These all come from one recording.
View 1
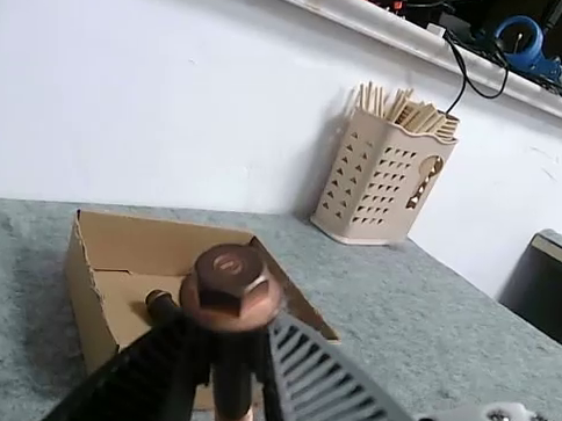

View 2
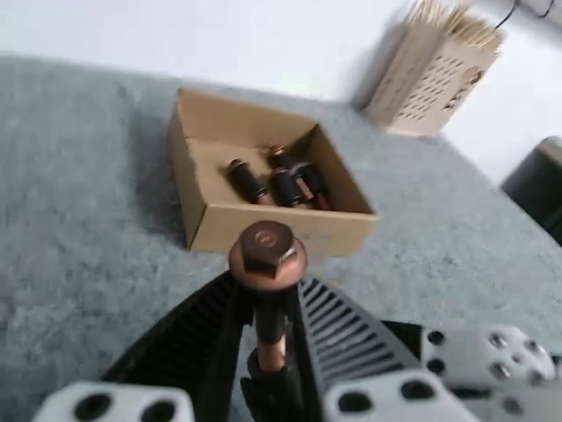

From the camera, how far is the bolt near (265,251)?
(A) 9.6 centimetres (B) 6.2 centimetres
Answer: (A) 9.6 centimetres
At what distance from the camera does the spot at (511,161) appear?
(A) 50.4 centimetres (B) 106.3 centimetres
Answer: (B) 106.3 centimetres
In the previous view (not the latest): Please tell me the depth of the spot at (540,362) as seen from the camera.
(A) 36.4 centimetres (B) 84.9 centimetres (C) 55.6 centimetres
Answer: (C) 55.6 centimetres
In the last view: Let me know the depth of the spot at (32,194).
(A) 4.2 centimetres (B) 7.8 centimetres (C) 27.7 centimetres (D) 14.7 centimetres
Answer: (C) 27.7 centimetres
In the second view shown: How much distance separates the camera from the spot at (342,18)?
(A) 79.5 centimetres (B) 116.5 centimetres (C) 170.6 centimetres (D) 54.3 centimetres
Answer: (D) 54.3 centimetres
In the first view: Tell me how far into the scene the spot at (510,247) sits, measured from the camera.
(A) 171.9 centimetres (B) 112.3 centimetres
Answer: (B) 112.3 centimetres
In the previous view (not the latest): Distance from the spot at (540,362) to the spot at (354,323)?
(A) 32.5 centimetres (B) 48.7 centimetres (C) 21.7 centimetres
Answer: (C) 21.7 centimetres
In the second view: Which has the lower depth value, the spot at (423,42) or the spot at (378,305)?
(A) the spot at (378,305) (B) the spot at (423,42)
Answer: (A) the spot at (378,305)
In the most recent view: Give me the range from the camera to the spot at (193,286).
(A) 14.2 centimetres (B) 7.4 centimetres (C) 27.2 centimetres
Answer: (C) 27.2 centimetres
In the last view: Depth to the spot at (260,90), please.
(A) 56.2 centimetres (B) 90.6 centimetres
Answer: (A) 56.2 centimetres
